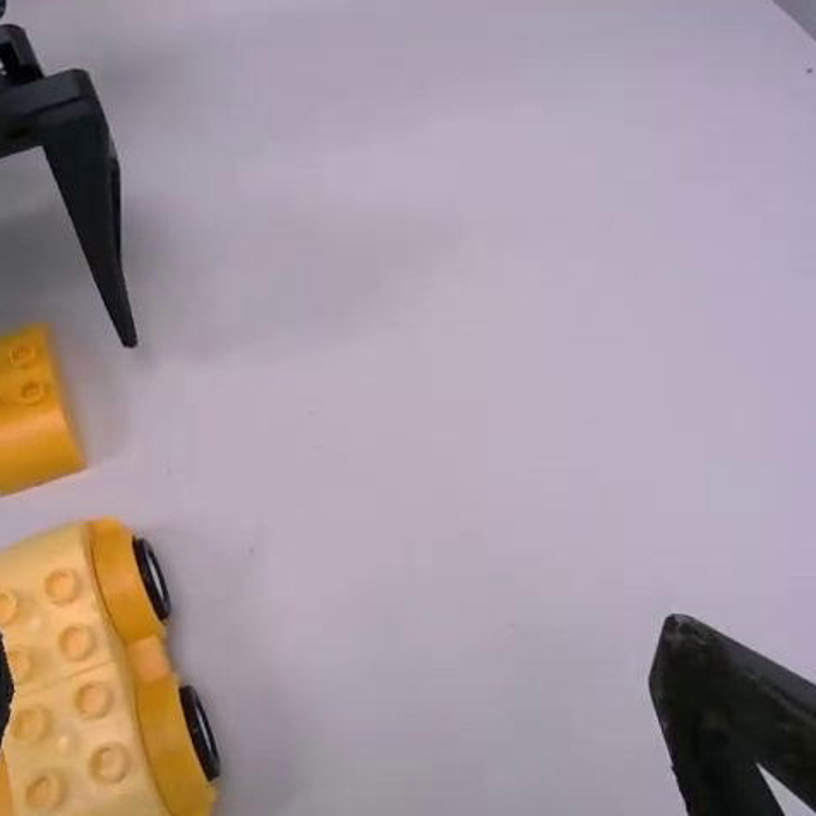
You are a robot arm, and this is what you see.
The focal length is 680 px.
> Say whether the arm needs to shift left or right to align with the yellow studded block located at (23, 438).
Left
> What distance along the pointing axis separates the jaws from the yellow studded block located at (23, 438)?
Around 5.1 inches
